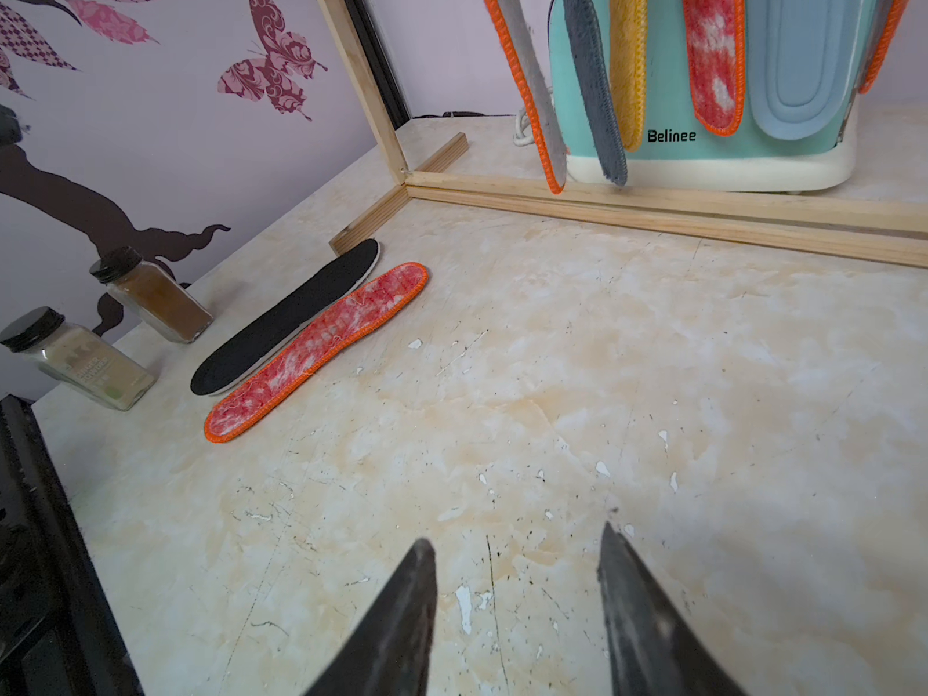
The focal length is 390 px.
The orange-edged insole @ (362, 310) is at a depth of 40 centimetres.
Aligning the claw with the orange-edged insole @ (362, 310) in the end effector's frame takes 16 centimetres left and 7 centimetres down.
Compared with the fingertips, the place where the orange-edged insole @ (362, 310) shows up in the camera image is higher.
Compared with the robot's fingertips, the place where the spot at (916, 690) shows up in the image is lower.
